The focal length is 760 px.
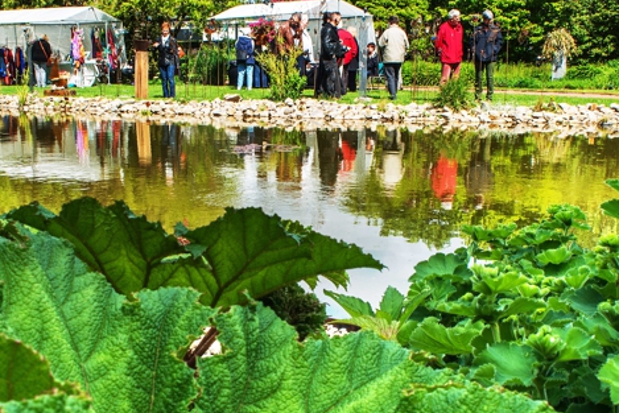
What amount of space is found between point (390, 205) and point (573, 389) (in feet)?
16.3

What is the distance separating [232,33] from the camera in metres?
32.2

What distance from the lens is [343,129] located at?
13.9m

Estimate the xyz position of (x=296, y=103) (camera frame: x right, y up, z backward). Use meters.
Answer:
(-0.32, 2.27, -17.25)

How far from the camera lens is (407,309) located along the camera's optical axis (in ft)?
7.58

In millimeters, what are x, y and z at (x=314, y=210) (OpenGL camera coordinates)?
(36, -42, -6297)

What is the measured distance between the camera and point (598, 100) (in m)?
19.6

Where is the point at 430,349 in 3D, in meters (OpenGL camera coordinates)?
(0.28, -0.33, -1.76)

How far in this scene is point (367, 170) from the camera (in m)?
8.71

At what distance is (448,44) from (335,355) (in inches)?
749

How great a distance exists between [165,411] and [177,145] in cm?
1063

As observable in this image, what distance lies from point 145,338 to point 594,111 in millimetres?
15909

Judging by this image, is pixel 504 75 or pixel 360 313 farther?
pixel 504 75

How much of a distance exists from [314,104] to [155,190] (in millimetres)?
10509

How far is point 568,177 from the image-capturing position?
8.26m

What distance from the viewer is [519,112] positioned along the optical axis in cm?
1599

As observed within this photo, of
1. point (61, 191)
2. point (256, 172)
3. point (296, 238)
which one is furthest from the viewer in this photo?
point (256, 172)

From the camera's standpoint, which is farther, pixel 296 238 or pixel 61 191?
pixel 61 191

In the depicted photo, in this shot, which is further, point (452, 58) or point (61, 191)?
point (452, 58)

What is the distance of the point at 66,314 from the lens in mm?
983

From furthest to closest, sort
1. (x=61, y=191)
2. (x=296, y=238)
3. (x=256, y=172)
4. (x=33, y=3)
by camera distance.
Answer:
1. (x=33, y=3)
2. (x=256, y=172)
3. (x=61, y=191)
4. (x=296, y=238)

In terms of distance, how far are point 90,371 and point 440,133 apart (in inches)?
499

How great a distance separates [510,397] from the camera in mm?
947
